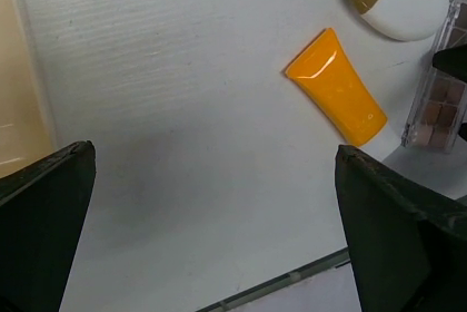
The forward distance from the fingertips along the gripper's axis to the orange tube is thirteen centimetres.
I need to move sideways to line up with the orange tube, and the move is seven centimetres right.
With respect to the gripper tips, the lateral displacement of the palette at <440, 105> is nineteen centimetres right.
